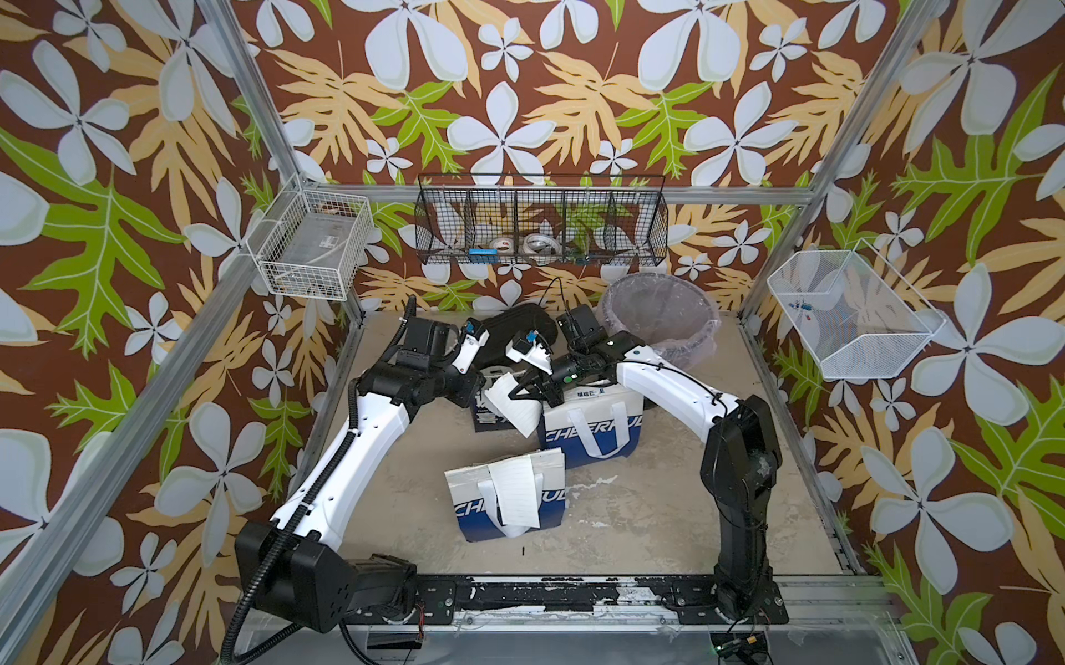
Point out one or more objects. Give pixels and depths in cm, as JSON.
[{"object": "front white receipt", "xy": [513, 480], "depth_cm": 67.8}, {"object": "black base rail", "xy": [596, 598], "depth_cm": 76.5}, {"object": "blue item in black basket", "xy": [477, 255], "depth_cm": 91.5}, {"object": "black wire basket", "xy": [498, 220], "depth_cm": 99.5}, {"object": "tape roll in basket", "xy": [542, 247], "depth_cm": 99.4}]
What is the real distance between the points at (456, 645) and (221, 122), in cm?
102.3
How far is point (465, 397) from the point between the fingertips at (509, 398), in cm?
12.6
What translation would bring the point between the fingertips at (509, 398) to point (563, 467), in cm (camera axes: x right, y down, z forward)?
9.7, 10.4, -12.1
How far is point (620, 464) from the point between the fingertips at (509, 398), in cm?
31.9
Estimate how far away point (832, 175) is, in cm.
90.8
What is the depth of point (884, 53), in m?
0.754
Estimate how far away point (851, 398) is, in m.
0.846
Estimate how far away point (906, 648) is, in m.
0.715
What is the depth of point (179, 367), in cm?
59.2
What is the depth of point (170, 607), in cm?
60.7
